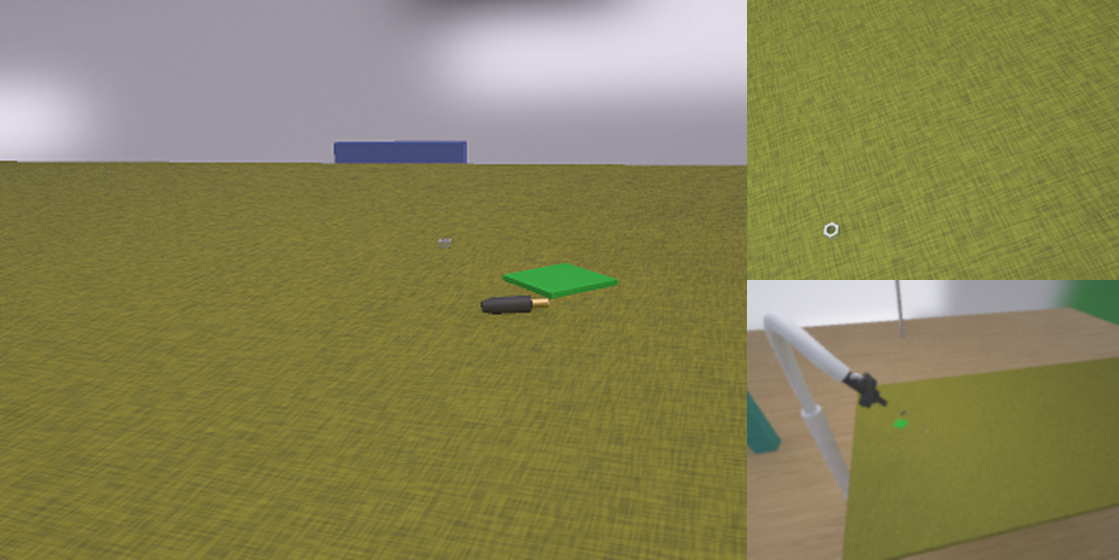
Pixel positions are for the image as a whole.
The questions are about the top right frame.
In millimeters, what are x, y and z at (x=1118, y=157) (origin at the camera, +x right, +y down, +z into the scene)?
(115, 12, 351)

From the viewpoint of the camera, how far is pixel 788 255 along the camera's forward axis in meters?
0.337

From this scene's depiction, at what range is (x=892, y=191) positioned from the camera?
0.357m

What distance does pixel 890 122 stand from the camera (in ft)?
1.295

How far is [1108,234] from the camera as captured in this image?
32.1cm

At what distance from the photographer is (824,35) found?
18.36 inches

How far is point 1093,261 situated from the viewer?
31.1 centimetres

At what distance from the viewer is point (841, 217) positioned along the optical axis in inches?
13.76

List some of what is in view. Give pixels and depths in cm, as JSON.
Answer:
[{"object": "nut", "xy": [830, 227], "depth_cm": 34.3}]

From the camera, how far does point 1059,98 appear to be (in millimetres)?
386
